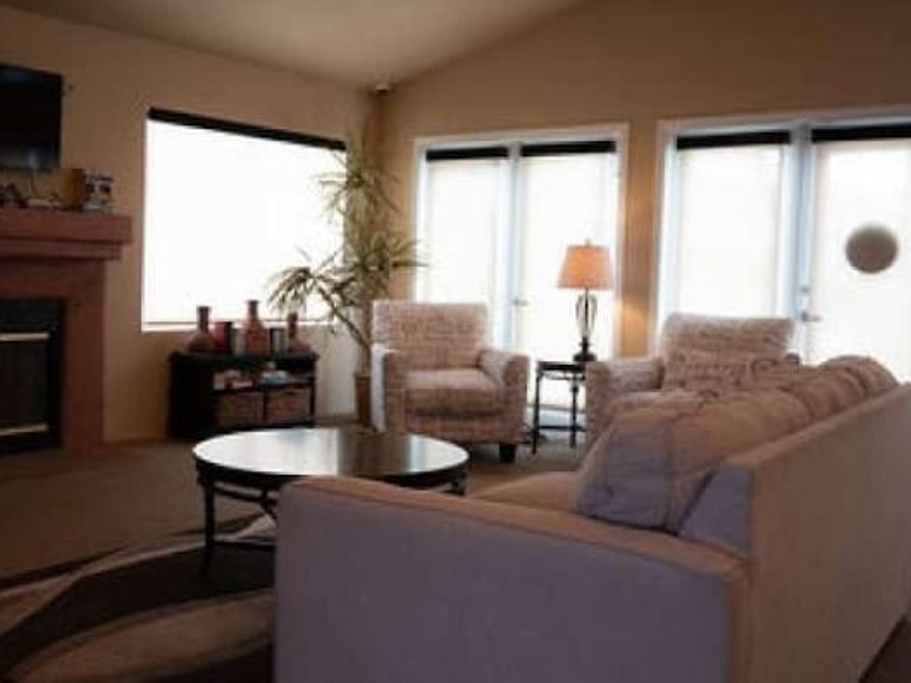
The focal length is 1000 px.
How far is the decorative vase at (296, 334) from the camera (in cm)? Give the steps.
Edges: (296, 311), (297, 352)
Actual size: about 26.9 cm
Apparent size = sqrt((297 - 296)^2 + (352 - 311)^2) = 41 px
Depth = focal length * actual size / apparent size = 1000 * 26.9 / 41 = 656.1 cm
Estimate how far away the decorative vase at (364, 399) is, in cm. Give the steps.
Edges: (362, 372), (363, 426)
Actual size: about 34.3 cm
Apparent size = sqrt((363 - 362)^2 + (426 - 372)^2) = 54 px
Depth = focal length * actual size / apparent size = 1000 * 34.3 / 54 = 635.2 cm
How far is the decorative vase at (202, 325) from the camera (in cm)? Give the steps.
Edges: (210, 306), (197, 352)
Actual size: about 29.1 cm
Apparent size = sqrt((210 - 197)^2 + (352 - 306)^2) = 48 px
Depth = focal length * actual size / apparent size = 1000 * 29.1 / 48 = 606.2 cm
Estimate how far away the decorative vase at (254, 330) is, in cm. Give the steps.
Edges: (256, 299), (256, 354)
Actual size: about 34.3 cm
Apparent size = 354 - 299 = 55 px
Depth = focal length * actual size / apparent size = 1000 * 34.3 / 55 = 623.6 cm
